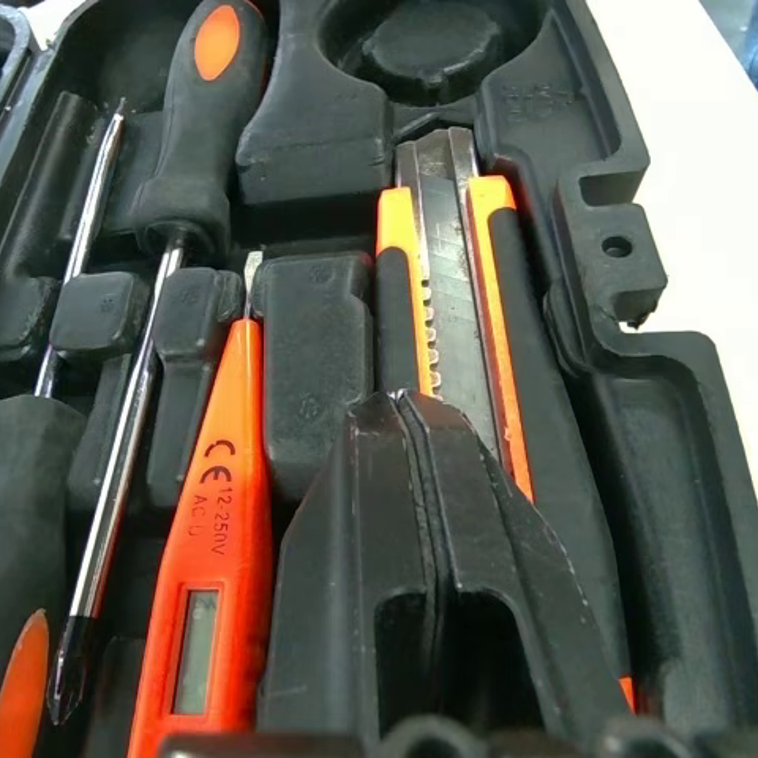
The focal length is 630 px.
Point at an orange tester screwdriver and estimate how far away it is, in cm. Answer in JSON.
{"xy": [206, 651], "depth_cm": 9.4}
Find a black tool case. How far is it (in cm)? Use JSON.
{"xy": [629, 427], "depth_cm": 9.9}
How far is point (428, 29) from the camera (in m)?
0.169
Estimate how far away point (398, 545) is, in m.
0.060
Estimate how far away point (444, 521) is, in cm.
6.4
